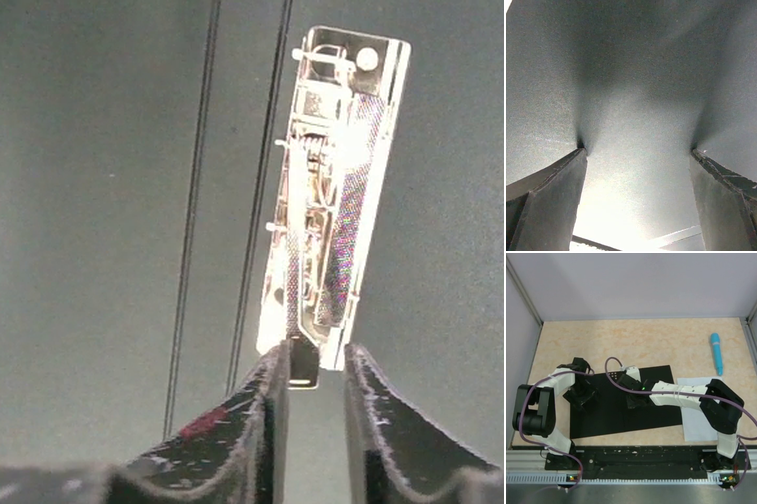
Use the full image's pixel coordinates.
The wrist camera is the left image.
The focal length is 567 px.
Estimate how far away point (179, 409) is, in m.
0.19
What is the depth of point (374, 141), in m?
0.16
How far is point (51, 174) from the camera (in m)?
0.17
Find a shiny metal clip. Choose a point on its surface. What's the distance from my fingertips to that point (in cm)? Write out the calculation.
Where the fingertips would meet: pixel (318, 353), depth ~ 14.9 cm
Shiny metal clip: pixel (333, 192), depth ~ 16.3 cm
Ahead = object depth - fingertip depth = 16.3 - 14.9 = 1.4 cm
Right of the fingertips ~ 0.4 cm
Down from the fingertips ~ -4.4 cm
Straight-line distance = sqrt(ahead**2 + right**2 + down**2) = sqrt(1.4**2 + 0.4**2 + (-4.4)**2) = 4.6 cm
